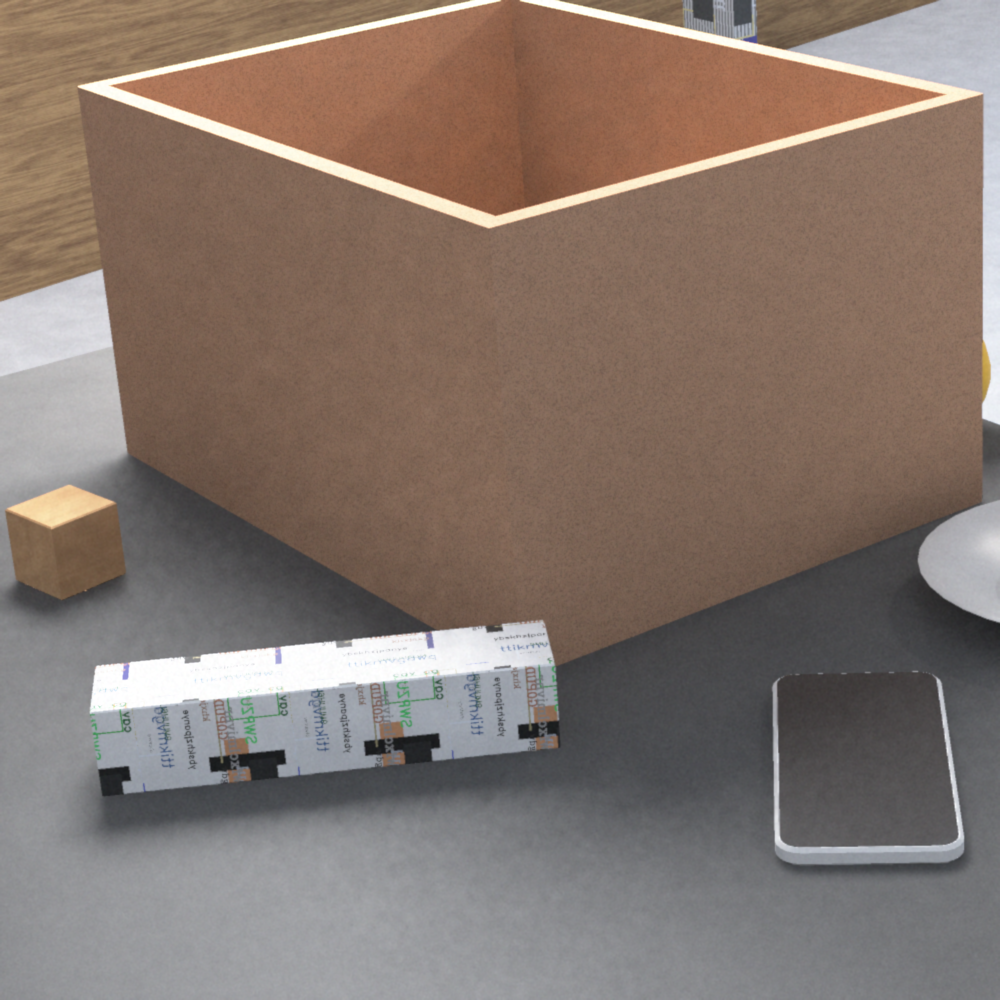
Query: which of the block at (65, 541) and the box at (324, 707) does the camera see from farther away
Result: The block is the farther one.
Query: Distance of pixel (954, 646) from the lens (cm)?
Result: 119.2 centimetres or so.
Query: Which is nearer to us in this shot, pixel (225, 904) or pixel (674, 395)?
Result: That would be pixel (225, 904).
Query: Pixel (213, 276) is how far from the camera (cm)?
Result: Close to 134.1 centimetres.
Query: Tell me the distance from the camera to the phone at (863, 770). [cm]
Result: 107.3 centimetres, roughly.
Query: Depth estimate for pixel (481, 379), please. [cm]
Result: Depth: 114.7 centimetres.
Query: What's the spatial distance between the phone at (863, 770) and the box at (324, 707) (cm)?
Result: Best guess: 23.4 centimetres.
